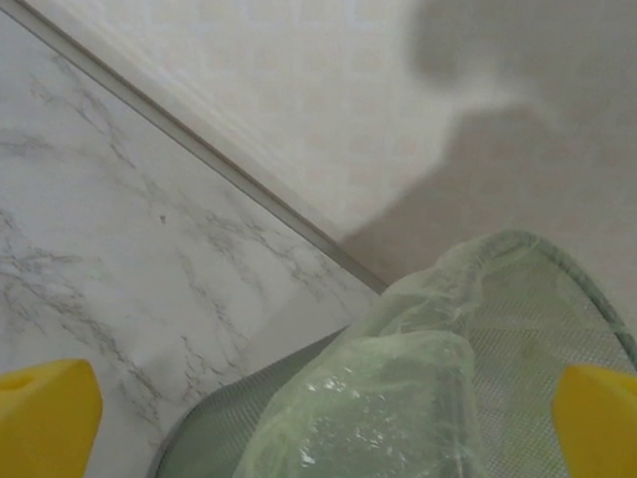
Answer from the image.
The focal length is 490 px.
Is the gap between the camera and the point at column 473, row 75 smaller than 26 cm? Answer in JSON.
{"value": false}

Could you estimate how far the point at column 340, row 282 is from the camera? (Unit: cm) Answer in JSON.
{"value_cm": 58.6}

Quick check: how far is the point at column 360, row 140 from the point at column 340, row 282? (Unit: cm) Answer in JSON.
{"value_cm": 17.6}

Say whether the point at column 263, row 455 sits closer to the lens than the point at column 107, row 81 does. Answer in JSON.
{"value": true}

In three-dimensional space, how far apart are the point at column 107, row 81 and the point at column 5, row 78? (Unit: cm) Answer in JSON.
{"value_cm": 9.2}

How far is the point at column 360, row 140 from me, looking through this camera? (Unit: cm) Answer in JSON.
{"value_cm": 50.1}

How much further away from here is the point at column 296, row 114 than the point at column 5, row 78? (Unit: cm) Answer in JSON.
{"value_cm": 8.9}

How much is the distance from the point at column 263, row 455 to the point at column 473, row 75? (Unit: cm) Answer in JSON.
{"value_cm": 35.3}

